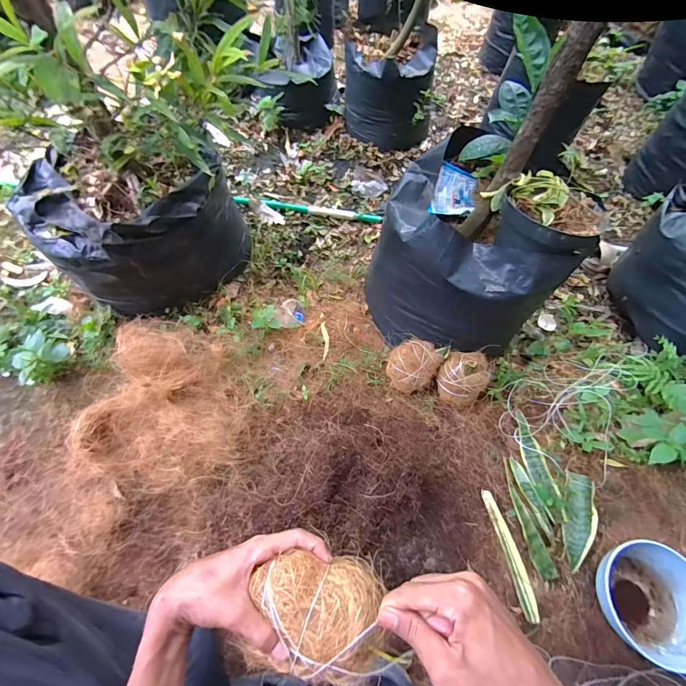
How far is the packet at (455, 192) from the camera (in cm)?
69.7
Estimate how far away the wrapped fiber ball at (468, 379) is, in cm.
69.4
